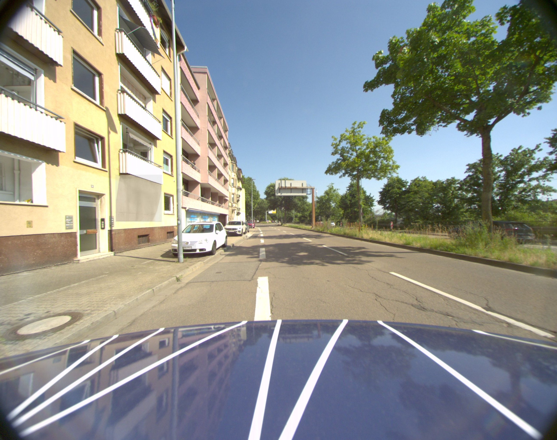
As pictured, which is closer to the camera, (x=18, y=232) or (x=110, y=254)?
(x=18, y=232)

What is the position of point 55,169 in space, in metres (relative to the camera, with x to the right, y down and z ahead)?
(-7.39, -1.75, 6.46)

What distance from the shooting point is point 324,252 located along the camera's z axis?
10.5m

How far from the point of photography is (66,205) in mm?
6775

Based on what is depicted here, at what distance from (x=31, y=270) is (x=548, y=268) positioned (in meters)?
14.4

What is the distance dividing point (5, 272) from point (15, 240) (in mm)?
857

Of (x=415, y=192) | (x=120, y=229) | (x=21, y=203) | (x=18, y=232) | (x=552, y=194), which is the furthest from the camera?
(x=415, y=192)

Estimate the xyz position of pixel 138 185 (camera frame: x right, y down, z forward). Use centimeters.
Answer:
(-757, -199, 1051)

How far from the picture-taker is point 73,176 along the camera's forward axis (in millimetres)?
7047

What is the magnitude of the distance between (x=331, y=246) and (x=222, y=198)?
2491cm

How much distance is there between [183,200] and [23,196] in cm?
943

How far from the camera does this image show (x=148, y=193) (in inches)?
449

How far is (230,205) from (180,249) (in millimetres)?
33063

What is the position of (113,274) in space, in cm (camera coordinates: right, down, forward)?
(-518, 163, 608)

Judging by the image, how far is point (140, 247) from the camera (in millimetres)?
10655

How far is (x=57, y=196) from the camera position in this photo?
648 centimetres

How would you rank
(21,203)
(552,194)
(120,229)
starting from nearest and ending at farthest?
(21,203) < (120,229) < (552,194)

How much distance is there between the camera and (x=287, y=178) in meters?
53.6

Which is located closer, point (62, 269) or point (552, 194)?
point (62, 269)

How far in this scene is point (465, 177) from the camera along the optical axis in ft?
73.2

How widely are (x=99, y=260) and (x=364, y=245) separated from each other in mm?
13407

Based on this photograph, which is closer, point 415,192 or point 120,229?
point 120,229

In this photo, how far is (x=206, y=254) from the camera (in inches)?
318
